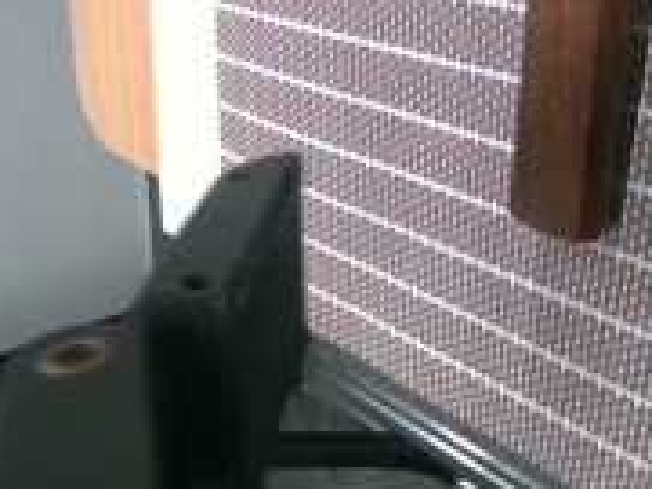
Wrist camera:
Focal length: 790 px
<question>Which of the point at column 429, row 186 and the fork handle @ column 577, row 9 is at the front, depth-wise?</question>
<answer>Of the point at column 429, row 186 and the fork handle @ column 577, row 9, the lower depth value goes to the fork handle @ column 577, row 9.</answer>
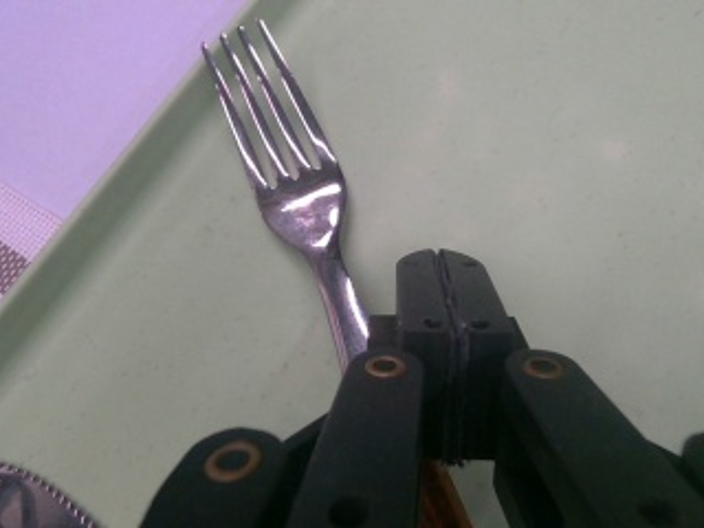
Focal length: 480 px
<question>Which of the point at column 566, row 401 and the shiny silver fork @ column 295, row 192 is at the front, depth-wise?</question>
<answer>Of the point at column 566, row 401 and the shiny silver fork @ column 295, row 192, the lower depth value goes to the point at column 566, row 401.</answer>
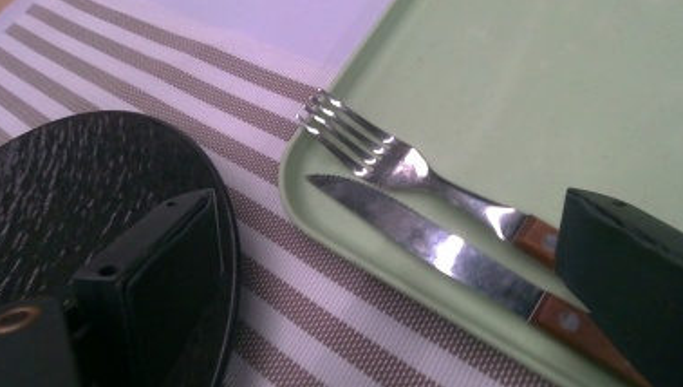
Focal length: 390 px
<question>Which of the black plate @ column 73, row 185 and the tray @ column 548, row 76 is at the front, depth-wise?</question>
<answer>Of the black plate @ column 73, row 185 and the tray @ column 548, row 76, the lower depth value goes to the tray.</answer>
